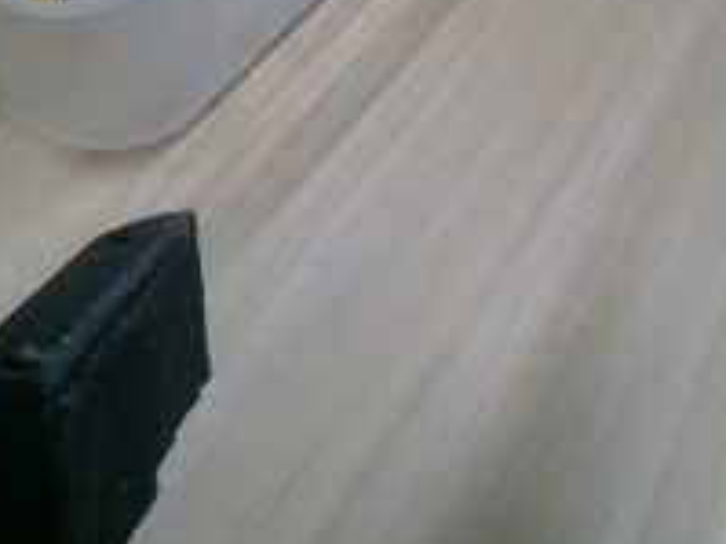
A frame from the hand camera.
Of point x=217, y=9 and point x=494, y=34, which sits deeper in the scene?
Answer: Point x=494, y=34.
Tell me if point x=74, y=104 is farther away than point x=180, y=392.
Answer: Yes.
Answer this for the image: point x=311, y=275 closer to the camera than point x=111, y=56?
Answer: No.
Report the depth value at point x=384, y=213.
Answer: Approximately 17.4 centimetres.
